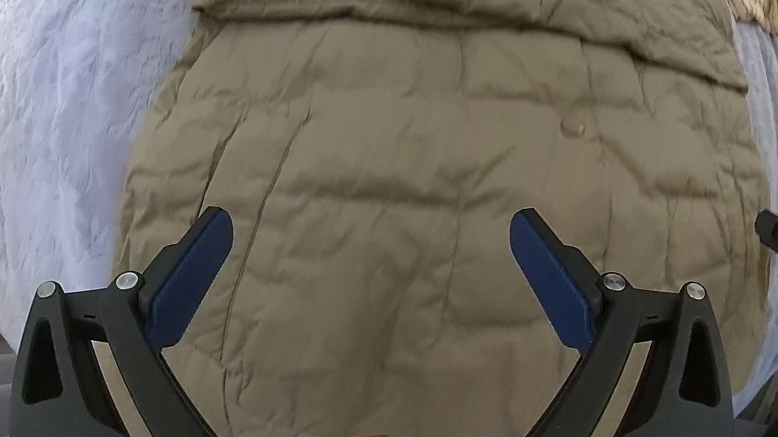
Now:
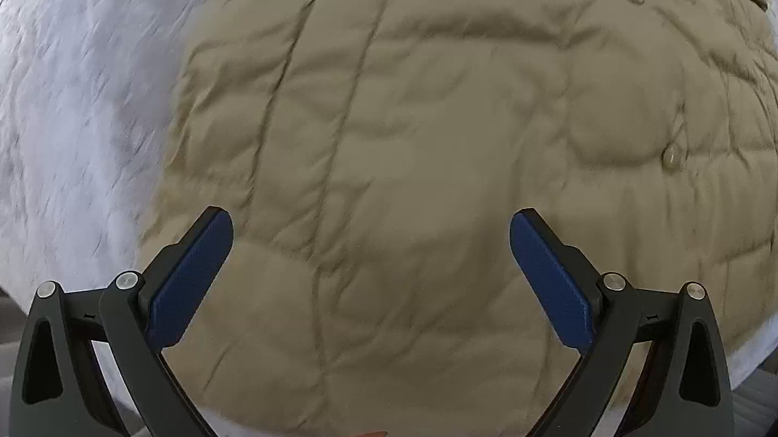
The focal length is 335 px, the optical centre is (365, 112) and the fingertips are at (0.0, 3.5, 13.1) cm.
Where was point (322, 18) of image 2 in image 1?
[230, 163]
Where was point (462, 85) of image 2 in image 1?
[344, 246]
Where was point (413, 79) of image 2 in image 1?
[301, 235]
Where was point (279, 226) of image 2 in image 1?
[198, 333]
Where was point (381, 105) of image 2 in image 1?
[273, 255]
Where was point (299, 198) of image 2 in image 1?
[211, 316]
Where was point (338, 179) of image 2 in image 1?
[237, 310]
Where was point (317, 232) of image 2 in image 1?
[223, 346]
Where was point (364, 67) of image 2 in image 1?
[262, 218]
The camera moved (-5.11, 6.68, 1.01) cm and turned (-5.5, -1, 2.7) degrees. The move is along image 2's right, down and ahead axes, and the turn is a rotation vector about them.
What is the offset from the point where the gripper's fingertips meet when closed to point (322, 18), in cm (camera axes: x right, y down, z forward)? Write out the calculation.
Same point in image 1: (230, 163)
Lens distortion: small
With the camera's turn undone = (230, 163) rotated by (5.5, 1, -2.7) degrees = (240, 136)
Disparity in y = 136 - 18 = 118 px
Pixels from centre = 136 - 112 = 24 px
Depth = (focal length × move down - pixels from centre × move ahead) / disparity = (335 × 6.68 - 24 × 1.01) / 118 = (2237.8 - 24.24) / 118 = 2213.56 / 118 = 18.8 cm
Right of the camera ≈ -2.5 cm
Down from the camera ≈ -5.4 cm
Offset = (right, down, depth) - fingertips = (-2.5, -5.4, 18.8) - (0.0, 3.5, 13.1) = (-2.5, -8.9, 5.7) cm
Between the fingers? no
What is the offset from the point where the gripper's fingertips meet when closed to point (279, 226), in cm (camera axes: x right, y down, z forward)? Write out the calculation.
Same point in image 1: (198, 333)
Lens distortion: too large to triangulate
Depth by eye ≈ 15.3 cm
Right of the camera ≈ -4.2 cm
Down from the camera ≈ 5.6 cm
Offset = (right, down, depth) - fingertips = (-4.2, 5.6, 15.3) - (0.0, 3.5, 13.1) = (-4.2, 2.1, 2.2) cm
Between the fingers? no
